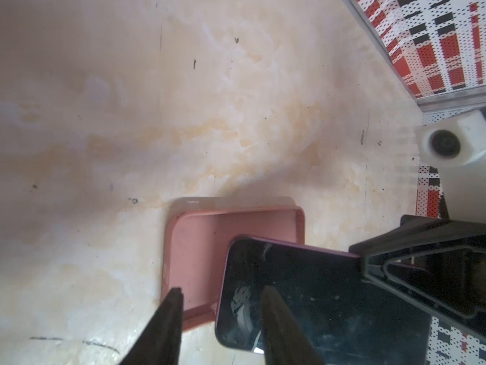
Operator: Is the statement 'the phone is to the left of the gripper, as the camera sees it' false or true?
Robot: false
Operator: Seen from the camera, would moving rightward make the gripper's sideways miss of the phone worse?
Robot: no
